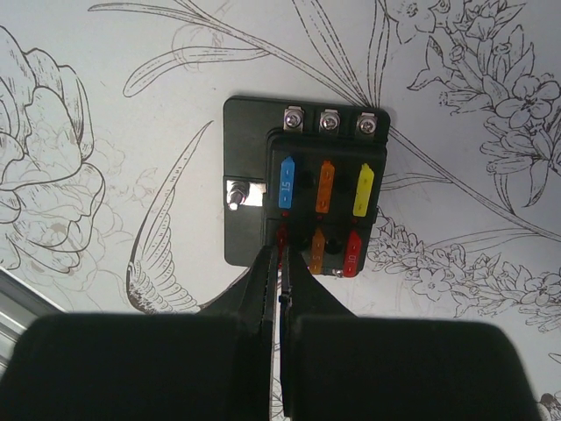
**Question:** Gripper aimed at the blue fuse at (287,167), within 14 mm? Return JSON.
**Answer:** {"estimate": false}

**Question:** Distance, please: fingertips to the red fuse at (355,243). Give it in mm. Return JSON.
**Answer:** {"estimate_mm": 38}

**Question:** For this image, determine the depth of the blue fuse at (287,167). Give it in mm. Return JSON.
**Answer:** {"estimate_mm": 139}

